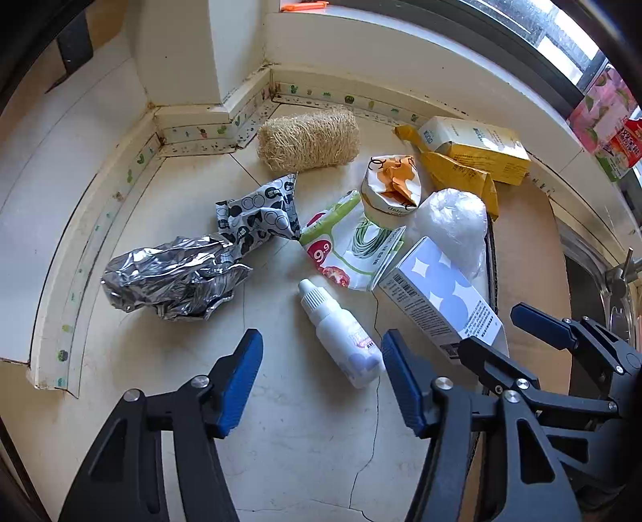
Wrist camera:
(1) How much distance separates the camera from the surface at column 316, row 164? A rough figure will do.
Solution: Around 0.18 m
(2) Would you say the bench @ column 305, row 442 is behind the surface at column 488, row 141, depth-wise, from the camera's view?
Solution: No
(3) How far away does the small white bottle @ column 340, row 333 sit from the point where this was shot? A rough figure will do.
Solution: Around 0.13 m
(4) The surface at column 227, row 281 or the surface at column 126, row 292: which one is farther away from the camera?
Solution: The surface at column 227, row 281
(5) How much distance lies between the small white bottle @ column 340, row 333 and the bench @ column 305, row 442, point to point? A rough figure will do.
Solution: Around 0.08 m
(6) Does the surface at column 509, row 153 lie farther from the camera than the surface at column 322, row 66?
Solution: No
(7) How far away from the viewer does the surface at column 269, row 469 sit? A rough figure will do.
Solution: Around 0.12 m
(8) What's the length of the vector from the surface at column 227, row 281 to the surface at column 488, row 141? A rough figure will do.
Solution: Around 0.27 m
